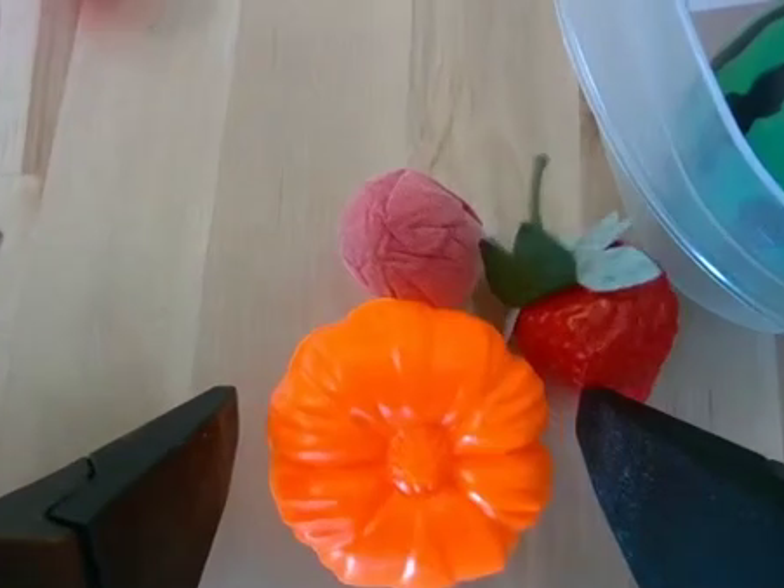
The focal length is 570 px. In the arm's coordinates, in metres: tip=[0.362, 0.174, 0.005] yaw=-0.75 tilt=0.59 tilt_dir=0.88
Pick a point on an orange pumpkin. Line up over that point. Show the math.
Orange pumpkin: at (409, 414)
Going straight down, the gripper lands at: (421, 416)
Offset right in the image ≈ -0.003 m
Offset up in the image ≈ -0.001 m
Image right, in the arm's axes = (cos(yaw), sin(yaw)) = (cos(-0.75), sin(-0.75)) = (0.732, -0.682)
Image up, in the arm's axes = (-sin(yaw), cos(yaw)) = (0.682, 0.732)
Move = offset right · image right + offset up · image up = -0.003 · (0.732, -0.682) + (-0.001) · (0.682, 0.732) = (-0.003, 0.001) m
New position = tip + move = (0.362, 0.174) + (-0.003, 0.001) = (0.359, 0.175) m
Distance to move = √((-0.003)² + 0.001²) = 0.003 m
Lined up to begin with (within 0.02 m)? 0.003 < 0.02, so yes
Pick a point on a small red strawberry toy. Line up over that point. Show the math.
Small red strawberry toy: at (591, 294)
Going straight down, the gripper lands at: (421, 416)
Offset right in the image ≈ 0.032 m
Offset up in the image ≈ 0.022 m
Image right, in the arm's axes = (cos(yaw), sin(yaw)) = (cos(-0.75), sin(-0.75)) = (0.732, -0.682)
Image up, in the arm's axes = (-sin(yaw), cos(yaw)) = (0.682, 0.732)
Move = offset right · image right + offset up · image up = 0.032 · (0.732, -0.682) + 0.022 · (0.682, 0.732) = (0.038, -0.006) m
New position = tip + move = (0.362, 0.174) + (0.038, -0.006) = (0.400, 0.168) m
Distance to move = √(0.038² + (-0.006)²) = 0.038 m
Lined up to begin with (within 0.02 m)? 0.038 ≥ 0.02, so no
